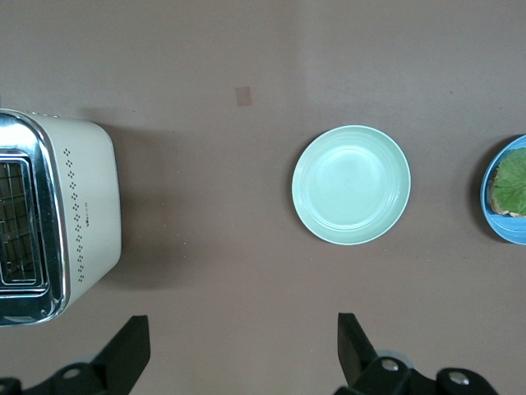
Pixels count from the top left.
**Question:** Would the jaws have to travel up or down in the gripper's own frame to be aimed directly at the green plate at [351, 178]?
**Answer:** Shift up.

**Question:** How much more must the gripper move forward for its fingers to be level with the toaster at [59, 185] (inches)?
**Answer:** Approximately 7.7 inches.

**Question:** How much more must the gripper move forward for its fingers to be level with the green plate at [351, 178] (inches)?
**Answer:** Approximately 15.0 inches.

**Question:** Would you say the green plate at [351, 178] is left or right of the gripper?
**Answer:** Easy: right.

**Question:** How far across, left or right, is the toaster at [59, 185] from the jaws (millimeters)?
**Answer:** 222 millimeters left, more or less.

